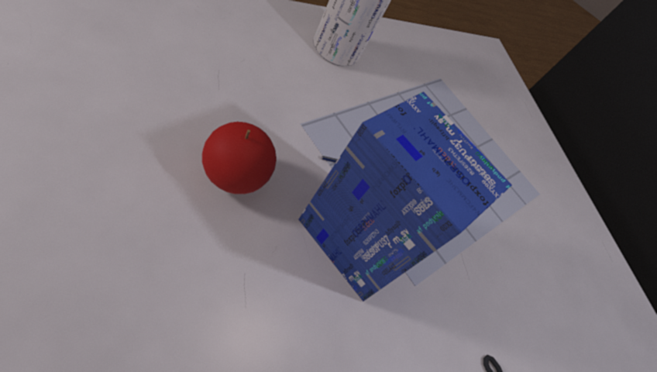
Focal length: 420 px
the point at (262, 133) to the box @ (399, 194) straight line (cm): 14.6
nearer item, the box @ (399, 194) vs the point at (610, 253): box @ (399, 194)
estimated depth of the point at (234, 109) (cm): 45.3
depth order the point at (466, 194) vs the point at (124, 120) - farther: point at (124, 120)
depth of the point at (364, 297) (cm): 38.4
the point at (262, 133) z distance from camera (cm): 37.6
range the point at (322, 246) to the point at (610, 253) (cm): 40.8
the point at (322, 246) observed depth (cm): 39.7
